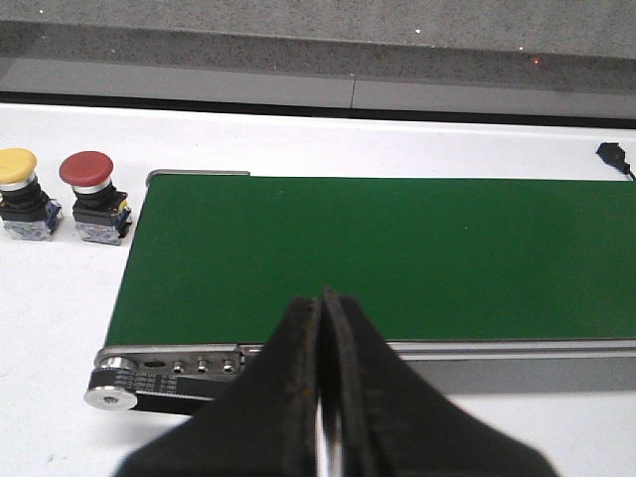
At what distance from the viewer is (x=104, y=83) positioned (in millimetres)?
547

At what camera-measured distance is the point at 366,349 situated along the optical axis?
0.293 feet

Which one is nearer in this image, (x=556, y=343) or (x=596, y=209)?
(x=556, y=343)

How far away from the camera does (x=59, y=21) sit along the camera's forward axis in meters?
0.49

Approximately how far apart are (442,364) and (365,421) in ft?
1.05

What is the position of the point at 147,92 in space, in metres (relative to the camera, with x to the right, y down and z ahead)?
(-0.195, -0.140, 0.557)

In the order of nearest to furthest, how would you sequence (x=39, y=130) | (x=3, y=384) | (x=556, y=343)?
(x=556, y=343)
(x=3, y=384)
(x=39, y=130)

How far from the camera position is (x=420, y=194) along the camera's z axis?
39.1 cm

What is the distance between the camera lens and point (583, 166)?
543mm

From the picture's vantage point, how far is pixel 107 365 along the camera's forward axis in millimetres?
272

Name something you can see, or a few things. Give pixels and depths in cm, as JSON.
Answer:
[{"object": "red-capped button", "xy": [85, 169], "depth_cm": 37.6}, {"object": "yellow-capped button", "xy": [18, 168], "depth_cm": 37.4}]

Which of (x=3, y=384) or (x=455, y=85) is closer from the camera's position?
(x=3, y=384)

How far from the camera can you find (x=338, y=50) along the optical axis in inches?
20.24

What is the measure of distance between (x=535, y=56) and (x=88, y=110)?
491 mm

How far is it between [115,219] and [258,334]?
0.606 ft

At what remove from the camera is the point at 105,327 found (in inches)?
14.42

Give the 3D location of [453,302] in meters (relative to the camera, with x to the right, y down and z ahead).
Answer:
(0.088, 0.056, 0.320)

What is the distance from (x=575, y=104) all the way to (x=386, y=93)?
22.8 cm
